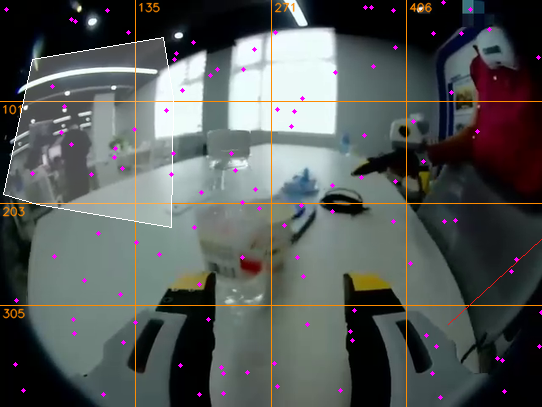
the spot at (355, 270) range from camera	224 millimetres
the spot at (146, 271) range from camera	191 millimetres
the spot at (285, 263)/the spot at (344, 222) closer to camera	The spot at (285, 263)
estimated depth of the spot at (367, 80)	1841 millimetres
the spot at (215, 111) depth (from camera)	2791 millimetres
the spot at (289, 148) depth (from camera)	1654 millimetres
